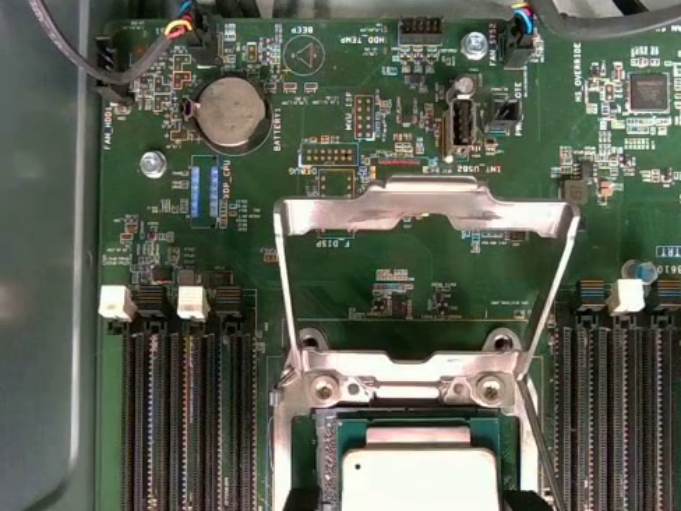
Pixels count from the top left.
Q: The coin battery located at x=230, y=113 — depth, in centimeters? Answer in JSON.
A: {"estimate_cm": 15.9}
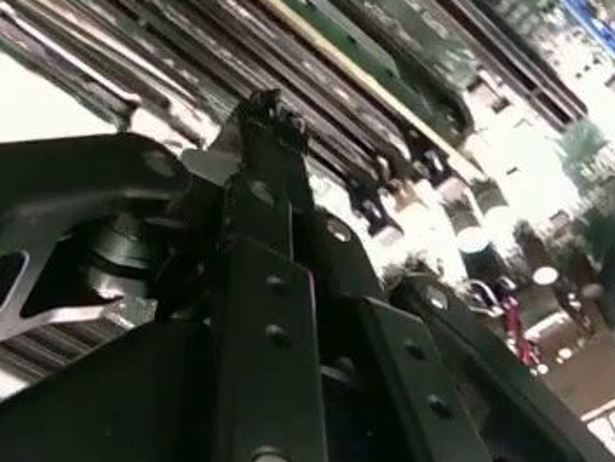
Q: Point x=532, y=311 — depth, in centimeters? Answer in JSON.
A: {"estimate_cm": 21.4}
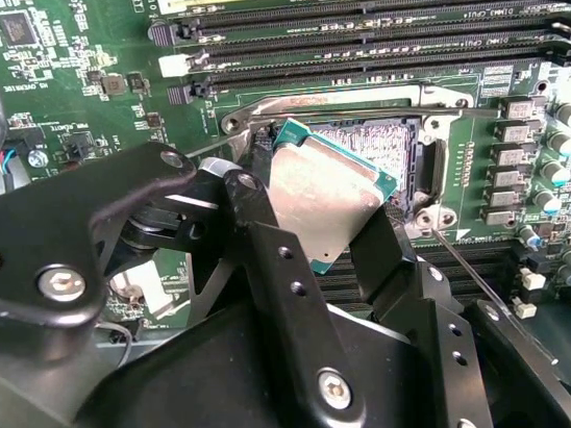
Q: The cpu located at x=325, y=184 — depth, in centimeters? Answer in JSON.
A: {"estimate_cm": 13.9}
